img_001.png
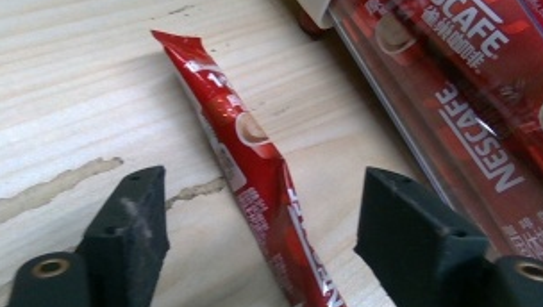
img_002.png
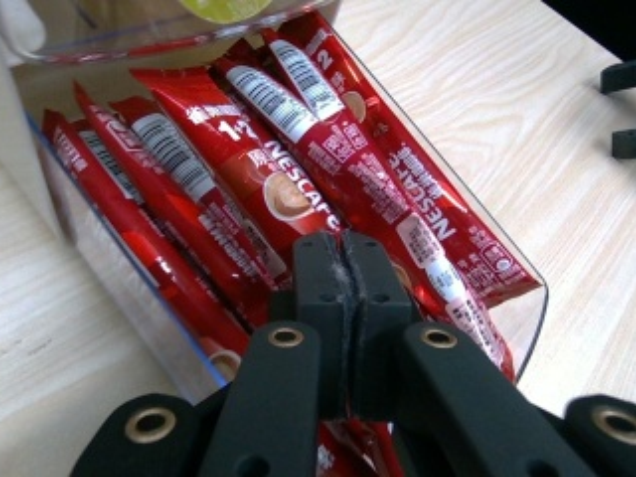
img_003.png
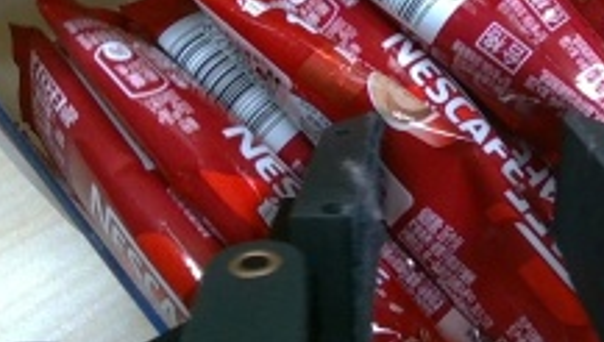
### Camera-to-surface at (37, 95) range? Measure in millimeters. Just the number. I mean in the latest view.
122

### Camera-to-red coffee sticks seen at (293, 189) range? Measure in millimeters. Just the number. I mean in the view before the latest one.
125

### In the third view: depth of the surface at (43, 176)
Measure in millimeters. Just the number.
129

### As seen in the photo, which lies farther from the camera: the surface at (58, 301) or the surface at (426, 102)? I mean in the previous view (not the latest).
surface at (426, 102)

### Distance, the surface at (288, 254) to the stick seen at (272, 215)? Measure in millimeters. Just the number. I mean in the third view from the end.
15

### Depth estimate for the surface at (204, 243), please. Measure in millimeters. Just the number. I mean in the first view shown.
129

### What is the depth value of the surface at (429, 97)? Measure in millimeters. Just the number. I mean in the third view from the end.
138

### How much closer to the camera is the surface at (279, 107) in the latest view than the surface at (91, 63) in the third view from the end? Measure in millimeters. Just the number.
35

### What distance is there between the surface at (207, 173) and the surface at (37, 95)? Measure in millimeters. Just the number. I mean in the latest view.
42

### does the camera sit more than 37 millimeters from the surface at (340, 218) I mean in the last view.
yep

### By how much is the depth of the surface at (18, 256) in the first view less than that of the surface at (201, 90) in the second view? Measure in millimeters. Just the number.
24

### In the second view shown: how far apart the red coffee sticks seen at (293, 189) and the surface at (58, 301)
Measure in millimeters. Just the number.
112

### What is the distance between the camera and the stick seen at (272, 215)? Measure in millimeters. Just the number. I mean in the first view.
130

